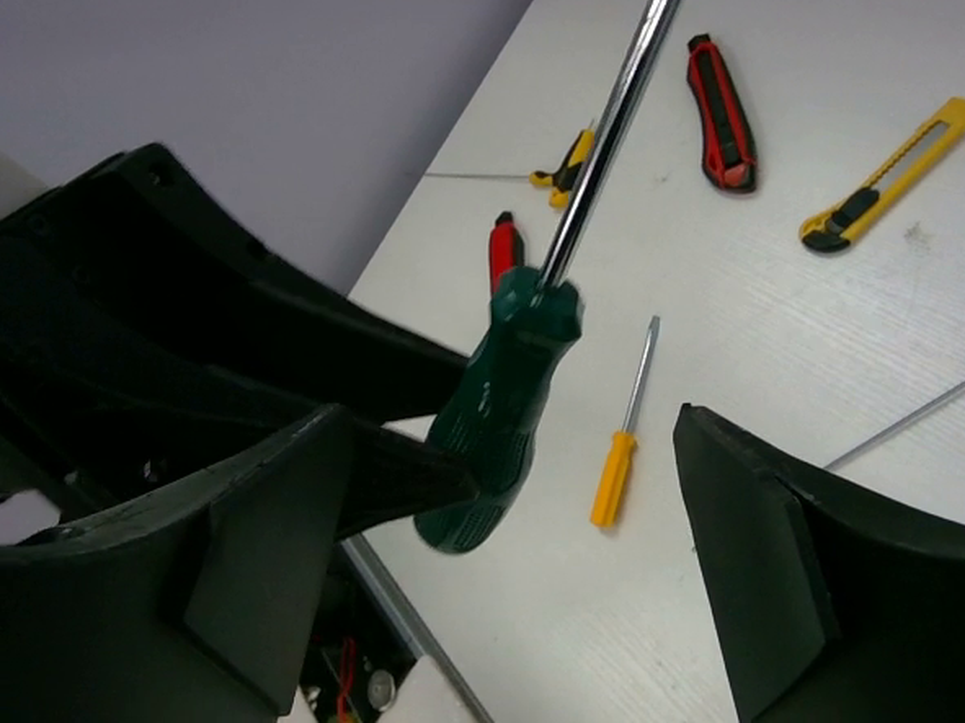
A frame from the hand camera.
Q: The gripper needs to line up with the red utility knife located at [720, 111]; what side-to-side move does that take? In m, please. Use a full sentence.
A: Relative to the jaws, the side-to-side position of the red utility knife located at [720, 111] is 0.160 metres right.
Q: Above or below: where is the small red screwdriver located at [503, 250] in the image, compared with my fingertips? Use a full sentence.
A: In the image, the small red screwdriver located at [503, 250] is above the fingertips.
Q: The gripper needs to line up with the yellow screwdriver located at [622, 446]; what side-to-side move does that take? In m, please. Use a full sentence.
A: Relative to the jaws, the side-to-side position of the yellow screwdriver located at [622, 446] is 0.079 metres right.
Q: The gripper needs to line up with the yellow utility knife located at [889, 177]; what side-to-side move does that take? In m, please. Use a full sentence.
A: Relative to the jaws, the side-to-side position of the yellow utility knife located at [889, 177] is 0.246 metres right.
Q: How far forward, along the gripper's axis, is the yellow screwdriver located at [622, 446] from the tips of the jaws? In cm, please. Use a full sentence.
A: The approach-axis offset between the TCP and the yellow screwdriver located at [622, 446] is 15.5 centimetres.
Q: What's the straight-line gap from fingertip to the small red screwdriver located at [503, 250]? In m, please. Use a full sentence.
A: Right now, the small red screwdriver located at [503, 250] is 0.442 metres from the gripper tips.
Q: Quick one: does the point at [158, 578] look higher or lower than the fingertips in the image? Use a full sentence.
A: The point at [158, 578] is lower in the image.
